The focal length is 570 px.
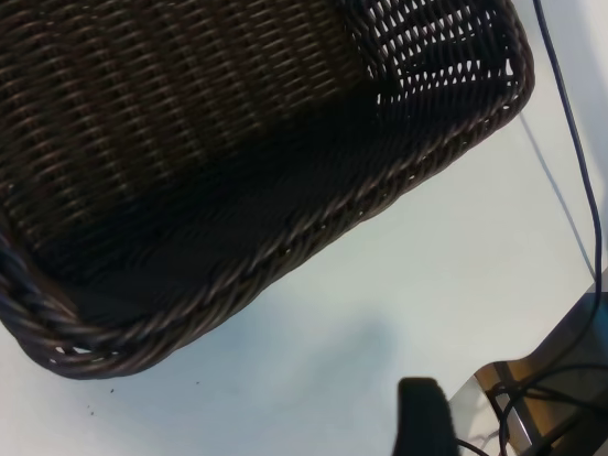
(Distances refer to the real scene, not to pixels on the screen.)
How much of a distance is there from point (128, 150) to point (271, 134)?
0.183 feet

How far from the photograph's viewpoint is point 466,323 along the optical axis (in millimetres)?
284

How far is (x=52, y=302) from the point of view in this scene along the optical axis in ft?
0.44

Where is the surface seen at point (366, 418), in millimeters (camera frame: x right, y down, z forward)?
(27, 81, 245)

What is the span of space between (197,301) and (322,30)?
13.9 cm

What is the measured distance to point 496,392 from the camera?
295 mm

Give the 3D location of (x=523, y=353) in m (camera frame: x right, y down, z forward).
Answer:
(0.118, 0.067, 0.307)

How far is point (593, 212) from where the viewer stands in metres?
0.35

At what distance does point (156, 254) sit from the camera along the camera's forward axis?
0.19m

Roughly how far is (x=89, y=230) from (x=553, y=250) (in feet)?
0.84

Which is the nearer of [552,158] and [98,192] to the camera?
[98,192]

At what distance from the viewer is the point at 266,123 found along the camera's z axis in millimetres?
220

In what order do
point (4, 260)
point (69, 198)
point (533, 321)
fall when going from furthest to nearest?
1. point (533, 321)
2. point (69, 198)
3. point (4, 260)

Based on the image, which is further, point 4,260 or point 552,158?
point 552,158

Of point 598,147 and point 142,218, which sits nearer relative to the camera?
point 142,218

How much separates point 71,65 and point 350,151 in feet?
0.33

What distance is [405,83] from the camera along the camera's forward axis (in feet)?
0.76

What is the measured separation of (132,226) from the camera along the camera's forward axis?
190 mm

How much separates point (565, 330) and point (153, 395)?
244 millimetres

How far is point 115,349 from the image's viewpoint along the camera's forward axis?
13.7cm

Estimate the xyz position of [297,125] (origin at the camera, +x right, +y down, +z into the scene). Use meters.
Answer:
(-0.002, -0.041, 0.227)

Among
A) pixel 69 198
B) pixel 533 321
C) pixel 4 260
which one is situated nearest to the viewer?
pixel 4 260

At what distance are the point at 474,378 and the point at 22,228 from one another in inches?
8.66
